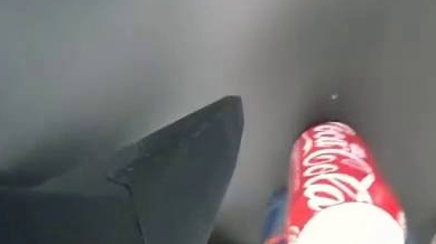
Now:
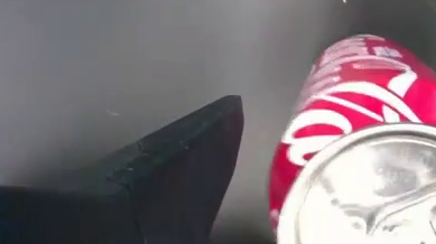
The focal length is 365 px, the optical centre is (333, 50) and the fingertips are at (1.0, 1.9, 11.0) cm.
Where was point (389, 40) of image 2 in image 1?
[358, 137]
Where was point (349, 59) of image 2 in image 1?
[336, 152]
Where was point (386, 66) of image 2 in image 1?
[359, 167]
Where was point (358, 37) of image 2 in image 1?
[338, 126]
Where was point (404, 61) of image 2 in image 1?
[367, 162]
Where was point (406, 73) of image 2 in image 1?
[369, 175]
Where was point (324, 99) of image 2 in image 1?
[325, 182]
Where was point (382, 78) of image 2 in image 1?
[358, 176]
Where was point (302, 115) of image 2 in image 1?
[312, 182]
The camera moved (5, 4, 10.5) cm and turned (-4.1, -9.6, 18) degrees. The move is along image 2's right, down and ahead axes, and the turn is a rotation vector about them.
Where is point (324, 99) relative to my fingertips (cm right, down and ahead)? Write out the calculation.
Match in image 1: (325, 182)
Lens distortion: small
Without the rotation = (325, 182) rotated by (4.1, 9.6, -18) degrees = (422, 142)
Shift in x = 422 - 324 = 98 px
Pixels from centre = 422 - 333 = 89 px
Depth = (focal length · move right - pixels from centre · move ahead) / shift = (365 · 5 - 89 · 10.5) / 98 = (1825 - 934.5) / 98 = 890.5 / 98 = 9.1 cm
Right of the camera = (x - centre x) · depth / focal length = (324 - 333) · 9.1 / 365 = -0.2 cm
Down from the camera = (y - centre y) · depth / focal length = (99 - 50) · 9.1 / 365 = 1.2 cm
Offset = (right, down, depth) - fingertips = (-0.2, 1.2, 9.1) - (1.0, 1.9, 11.0) = (-1.2, -0.7, -1.9) cm
Between the fingers? maybe
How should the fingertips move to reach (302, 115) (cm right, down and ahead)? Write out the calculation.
Match in image 1: (312, 182)
Lens distortion: small
Without the rotation = (312, 182) rotated by (4.1, 9.6, -18) degrees = (410, 146)
Shift in x = 410 - 302 = 108 px
Pixels from centre = 410 - 333 = 77 px
Depth = (focal length · move right - pixels from centre · move ahead) / shift = (365 · 5 - 77 · 10.5) / 108 = (1825 - 808.5) / 108 = 1016.5 / 108 = 9.4 cm
Right of the camera = (x - centre x) · depth / focal length = (302 - 333) · 9.4 / 365 = -0.8 cm
Down from the camera = (y - centre y) · depth / focal length = (115 - 50) · 9.4 / 365 = 1.7 cm
Offset = (right, down, depth) - fingertips = (-0.8, 1.7, 9.4) - (1.0, 1.9, 11.0) = (-1.8, -0.2, -1.6) cm
Between the fingers? yes
